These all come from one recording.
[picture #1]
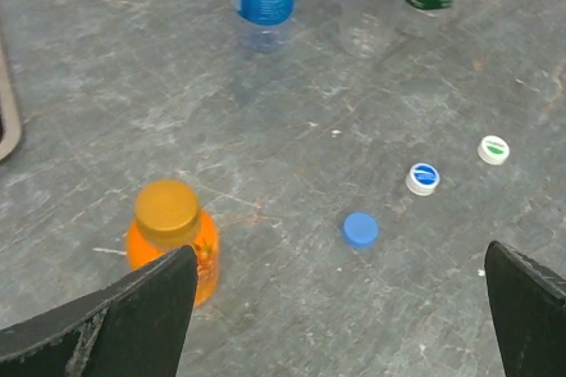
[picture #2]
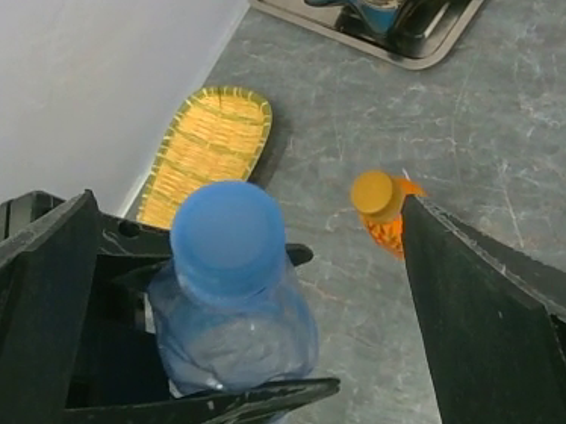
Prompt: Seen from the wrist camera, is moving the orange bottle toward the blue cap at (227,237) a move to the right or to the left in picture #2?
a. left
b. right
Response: a. left

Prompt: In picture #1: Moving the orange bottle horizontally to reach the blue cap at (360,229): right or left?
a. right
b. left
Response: a. right

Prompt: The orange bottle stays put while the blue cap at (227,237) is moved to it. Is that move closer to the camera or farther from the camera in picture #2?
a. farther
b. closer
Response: a. farther

